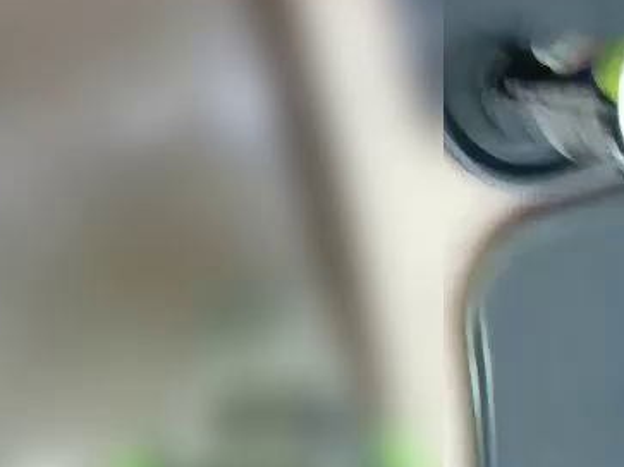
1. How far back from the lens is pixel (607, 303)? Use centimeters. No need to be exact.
34 centimeters
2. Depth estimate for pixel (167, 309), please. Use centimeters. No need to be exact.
29 centimeters
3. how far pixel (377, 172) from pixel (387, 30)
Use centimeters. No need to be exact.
7 centimeters
